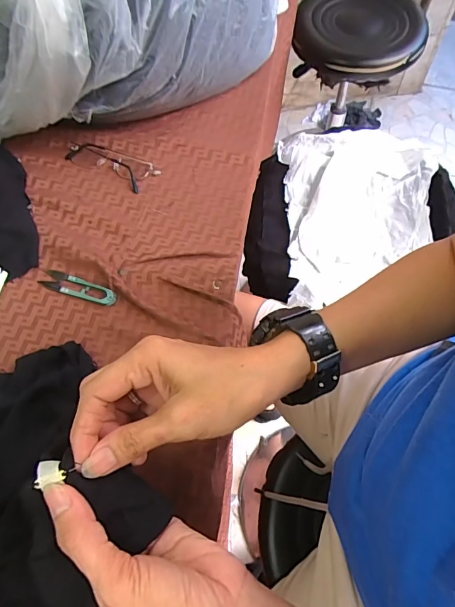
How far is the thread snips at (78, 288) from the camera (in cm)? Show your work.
Edges: (40, 280), (115, 303)
Real span ≈ 9.5 cm
Span in pixels = √((115 − 40)² + (303 − 280)²) = 78 px
Focal length ≈ 390 px
Depth = focal length × real span ÷ span in pixels = 390 × 9.5 ÷ 78 = 47.5 cm
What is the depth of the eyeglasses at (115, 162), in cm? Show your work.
Edges: (70, 144), (143, 180)
Real span ≈ 11.6 cm
Span in pixels = √((143 − 70)² + (180 − 144)²) = 81 px
Depth = focal length × real span ÷ span in pixels = 390 × 11.6 ÷ 81 = 55.9 cm
